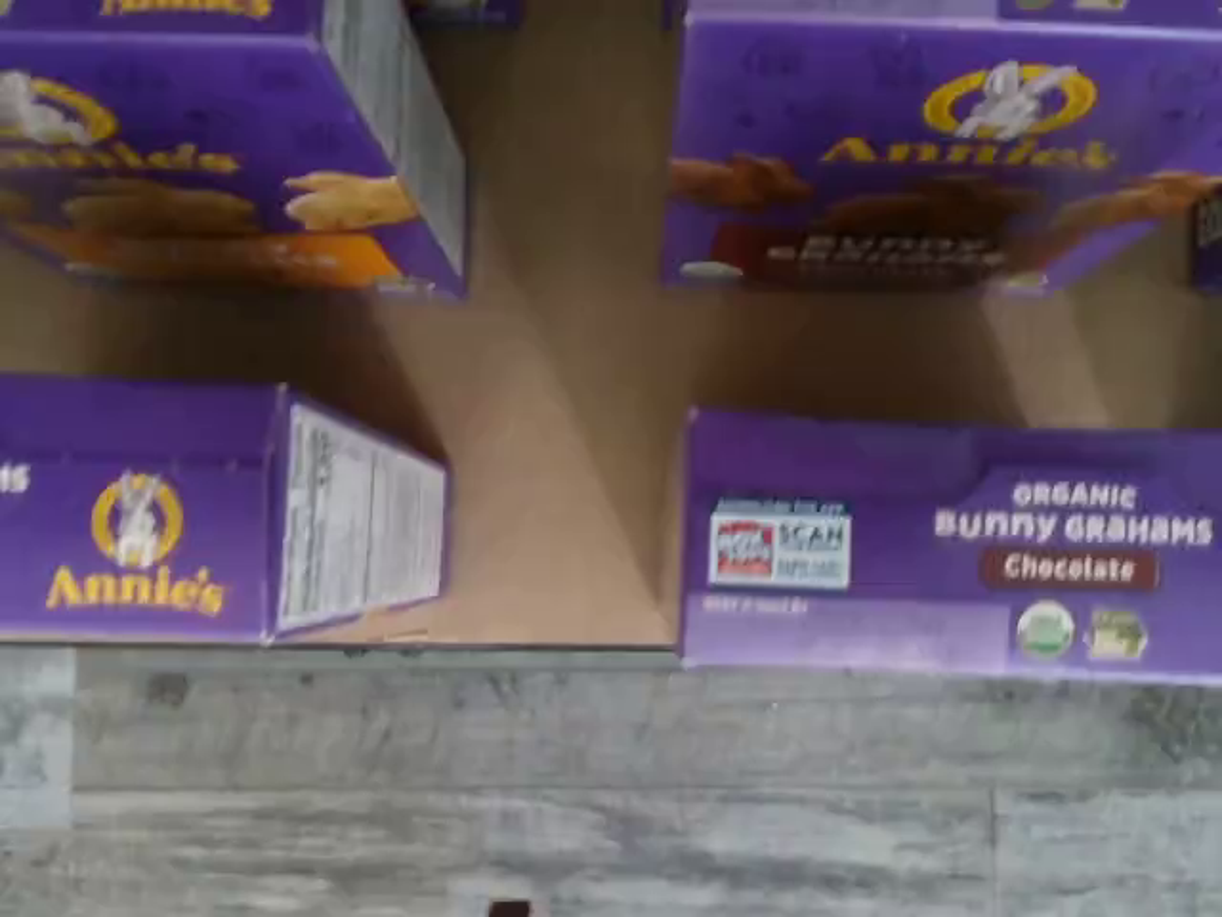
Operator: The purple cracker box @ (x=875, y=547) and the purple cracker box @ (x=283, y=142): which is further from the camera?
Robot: the purple cracker box @ (x=283, y=142)
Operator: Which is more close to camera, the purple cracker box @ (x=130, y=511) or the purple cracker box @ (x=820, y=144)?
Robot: the purple cracker box @ (x=130, y=511)
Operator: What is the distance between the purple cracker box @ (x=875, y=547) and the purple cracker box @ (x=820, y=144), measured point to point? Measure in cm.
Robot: 11 cm
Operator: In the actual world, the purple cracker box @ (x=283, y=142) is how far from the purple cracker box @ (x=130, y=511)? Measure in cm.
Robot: 10 cm
